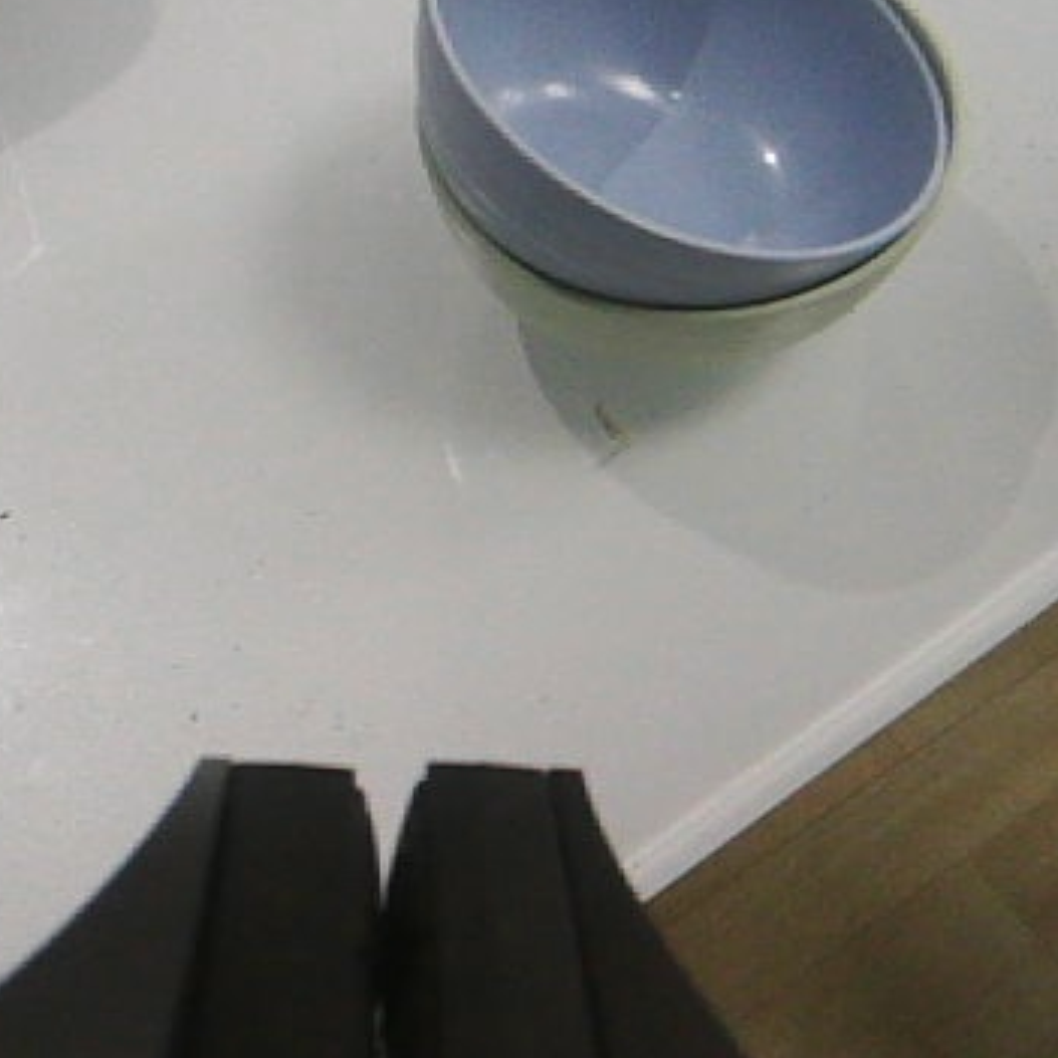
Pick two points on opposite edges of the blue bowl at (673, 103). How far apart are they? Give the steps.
Real span ≈ 13.2 cm
Edge pixels: (420, 93), (938, 93)
Apparent span = 938 − 420 = 518 px
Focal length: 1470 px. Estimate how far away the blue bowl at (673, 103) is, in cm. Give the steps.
Depth = focal length × real span ÷ apparent span = 1470 × 13.2 ÷ 518 = 37.5 cm
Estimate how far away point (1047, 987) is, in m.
1.068
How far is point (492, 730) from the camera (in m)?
0.354
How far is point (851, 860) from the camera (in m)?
1.119
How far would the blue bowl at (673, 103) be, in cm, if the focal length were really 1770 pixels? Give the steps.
Depth = focal length × real span ÷ apparent span = 1770 × 13.2 ÷ 518 = 45.1 cm
